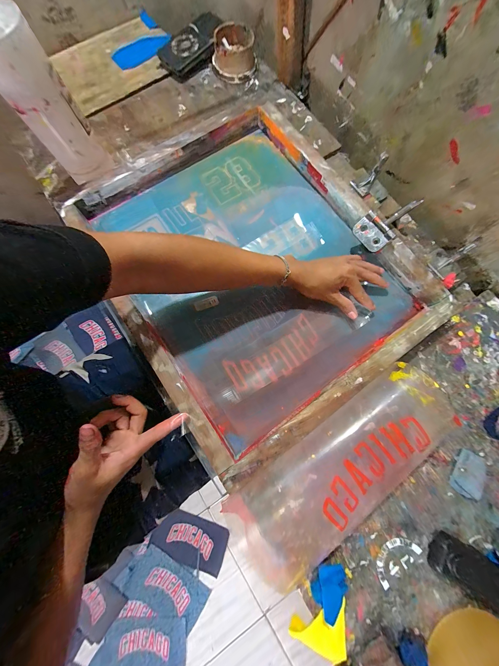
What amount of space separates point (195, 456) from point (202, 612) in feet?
3.15

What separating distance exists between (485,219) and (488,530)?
0.48 meters

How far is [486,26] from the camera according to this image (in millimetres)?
284

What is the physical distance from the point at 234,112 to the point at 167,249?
1.299 feet

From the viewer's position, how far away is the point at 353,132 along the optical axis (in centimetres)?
50.7

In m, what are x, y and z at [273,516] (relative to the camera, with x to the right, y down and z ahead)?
(0.035, 0.265, 0.338)

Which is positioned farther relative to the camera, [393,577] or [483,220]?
[483,220]

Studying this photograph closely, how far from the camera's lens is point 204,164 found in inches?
18.63

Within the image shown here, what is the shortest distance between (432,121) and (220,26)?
0.50 meters

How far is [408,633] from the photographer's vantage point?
12.26 inches

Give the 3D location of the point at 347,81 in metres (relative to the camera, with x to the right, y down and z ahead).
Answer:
(0.194, -0.495, 0.460)

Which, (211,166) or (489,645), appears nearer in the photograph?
(489,645)

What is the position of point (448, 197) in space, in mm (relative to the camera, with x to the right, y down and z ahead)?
(353, -241, 415)

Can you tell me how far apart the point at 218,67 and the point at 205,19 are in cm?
10.5

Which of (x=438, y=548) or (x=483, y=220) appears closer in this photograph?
(x=438, y=548)

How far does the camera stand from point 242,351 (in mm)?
385

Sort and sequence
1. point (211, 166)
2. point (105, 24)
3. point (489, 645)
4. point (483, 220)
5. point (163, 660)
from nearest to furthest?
point (489, 645), point (483, 220), point (211, 166), point (105, 24), point (163, 660)

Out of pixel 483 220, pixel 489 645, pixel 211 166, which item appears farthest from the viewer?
pixel 211 166

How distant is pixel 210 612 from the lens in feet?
2.87

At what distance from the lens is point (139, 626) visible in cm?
86.9

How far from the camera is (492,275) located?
0.42 m

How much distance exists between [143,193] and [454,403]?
671 millimetres

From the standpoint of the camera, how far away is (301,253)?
1.426 feet
